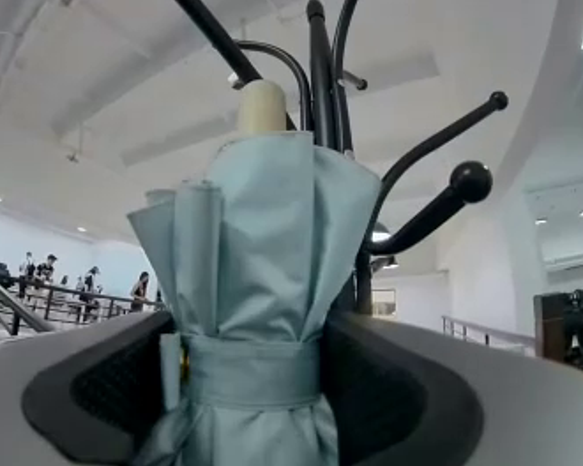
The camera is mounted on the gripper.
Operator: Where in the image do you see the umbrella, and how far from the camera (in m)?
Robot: (248, 336), 0.08 meters
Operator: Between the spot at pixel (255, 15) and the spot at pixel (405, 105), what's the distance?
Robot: 2.19 meters
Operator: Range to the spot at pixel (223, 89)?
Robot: 2.86 meters
